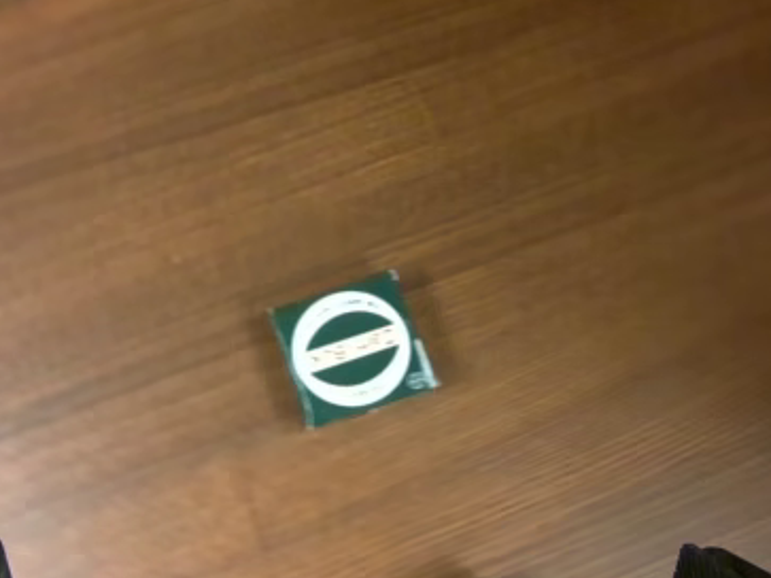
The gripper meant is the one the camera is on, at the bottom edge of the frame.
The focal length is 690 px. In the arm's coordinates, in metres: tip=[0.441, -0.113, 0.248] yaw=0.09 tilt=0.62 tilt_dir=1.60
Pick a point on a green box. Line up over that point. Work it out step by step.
Green box: at (353, 347)
Spot straight below the gripper: (339, 487)
Error right in the picture ≈ 0.005 m
Error up in the picture ≈ 0.067 m
Picture right, in the arm's axes = (cos(yaw), sin(yaw)) = (cos(0.09), sin(0.09)) = (0.996, 0.090)
Picture up, in the arm's axes = (-sin(yaw), cos(yaw)) = (-0.090, 0.996)
Move = error right × picture right + error up × picture up = 0.005 × (0.996, 0.090) + 0.067 × (-0.090, 0.996) = (-0.001, 0.067) m
Goal = tip + move = (0.441, -0.113) + (-0.001, 0.067) = (0.440, -0.046) m
Distance to move = √((-0.001)² + 0.067²) = 0.067 m
Already lined up (within 0.02 m)? 0.067 ≥ 0.02, so no
